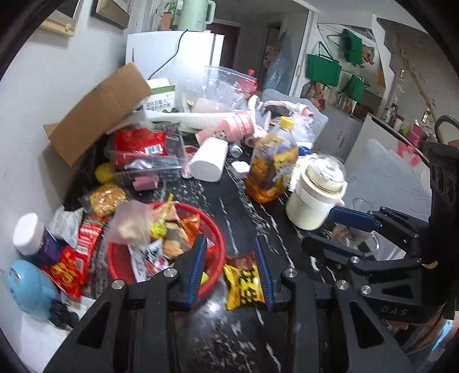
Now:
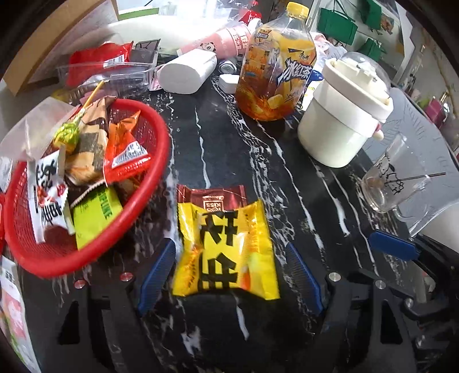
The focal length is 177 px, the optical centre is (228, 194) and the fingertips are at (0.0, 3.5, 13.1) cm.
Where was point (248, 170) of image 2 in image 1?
[256, 240]
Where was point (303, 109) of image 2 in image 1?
[289, 192]
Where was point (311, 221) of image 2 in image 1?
[293, 265]
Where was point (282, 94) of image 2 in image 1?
[276, 187]
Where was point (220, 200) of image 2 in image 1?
[244, 261]
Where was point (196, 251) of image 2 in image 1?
[235, 288]
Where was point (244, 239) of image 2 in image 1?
[259, 278]
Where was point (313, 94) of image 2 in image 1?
[295, 187]
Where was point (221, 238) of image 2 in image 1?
[248, 280]
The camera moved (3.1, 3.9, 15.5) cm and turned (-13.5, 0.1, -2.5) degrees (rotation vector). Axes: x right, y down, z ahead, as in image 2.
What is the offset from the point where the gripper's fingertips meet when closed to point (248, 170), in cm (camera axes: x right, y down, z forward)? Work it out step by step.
In image 1: (256, 240)
Lens distortion: too large to triangulate
Depth ≈ 19.2 cm
Right of the camera = (x − centre x) × depth / focal length = (248 − 228) × 19.2 / 177 = 2.2 cm
Down from the camera = (y − centre y) × depth / focal length = (170 − 194) × 19.2 / 177 = -2.6 cm
From the fingertips = (right, down, depth) − fingertips = (2.2, -2.6, 19.2) − (0.0, 3.5, 13.1) = (2.2, -6.1, 6.1) cm
Would closing now pinch that exact spot? no
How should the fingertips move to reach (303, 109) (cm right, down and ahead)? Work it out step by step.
In image 1: (289, 192)
Lens distortion: too large to triangulate
Depth ≈ 25.4 cm
Right of the camera ≈ 12.6 cm
Down from the camera ≈ -14.3 cm
From the fingertips = (right, down, depth) − fingertips = (12.6, -14.3, 25.4) − (0.0, 3.5, 13.1) = (12.6, -17.8, 12.3) cm
Would closing now pinch that exact spot? no
